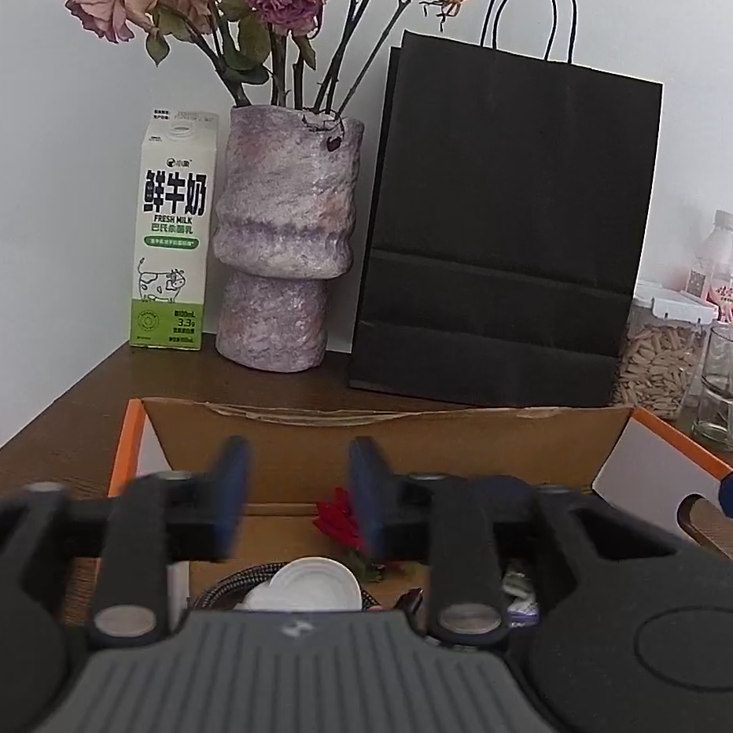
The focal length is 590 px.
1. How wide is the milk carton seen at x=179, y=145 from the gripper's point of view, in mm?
70mm
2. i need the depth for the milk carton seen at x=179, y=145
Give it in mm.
528mm
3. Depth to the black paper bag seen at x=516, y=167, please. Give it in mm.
488mm
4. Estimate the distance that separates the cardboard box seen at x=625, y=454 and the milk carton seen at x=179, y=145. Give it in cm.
45.6cm
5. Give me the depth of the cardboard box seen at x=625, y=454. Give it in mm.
352mm
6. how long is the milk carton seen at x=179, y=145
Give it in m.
0.231m
